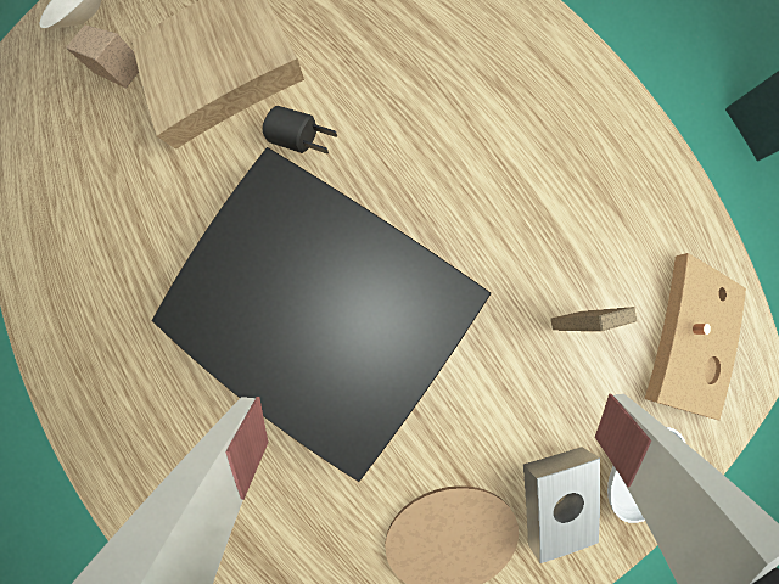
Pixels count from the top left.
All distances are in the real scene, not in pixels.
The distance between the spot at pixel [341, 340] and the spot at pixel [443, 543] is 0.151m.
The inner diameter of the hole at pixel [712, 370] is 0.021m.
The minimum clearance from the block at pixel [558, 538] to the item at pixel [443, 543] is 0.007m.
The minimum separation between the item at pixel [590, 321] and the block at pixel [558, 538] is 0.082m.
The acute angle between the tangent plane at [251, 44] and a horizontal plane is 8°.
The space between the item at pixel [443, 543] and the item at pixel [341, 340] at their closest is 0.040m.
